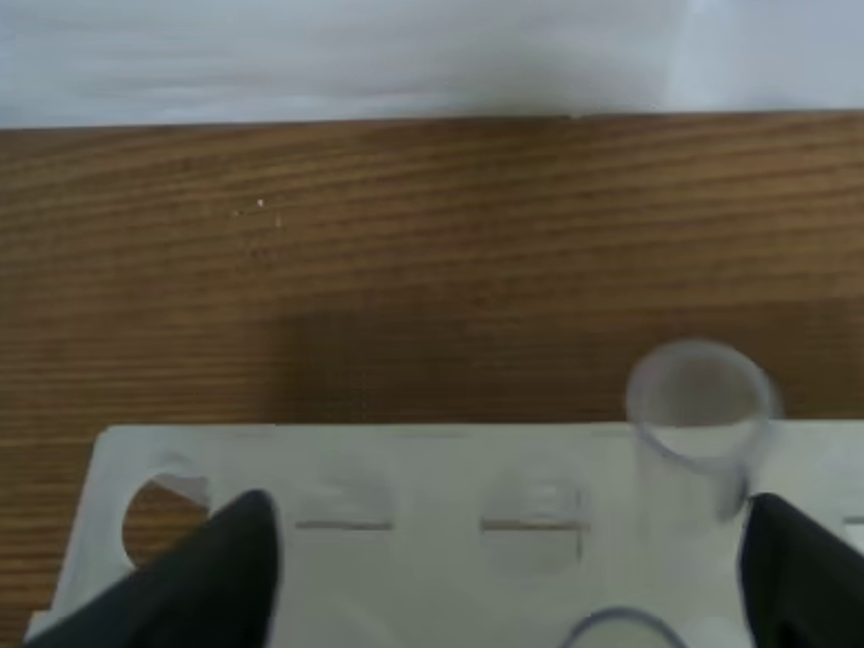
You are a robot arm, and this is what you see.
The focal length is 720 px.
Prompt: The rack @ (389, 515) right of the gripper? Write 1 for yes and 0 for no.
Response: 0

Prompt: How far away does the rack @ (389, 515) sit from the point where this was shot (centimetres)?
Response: 11.4 cm

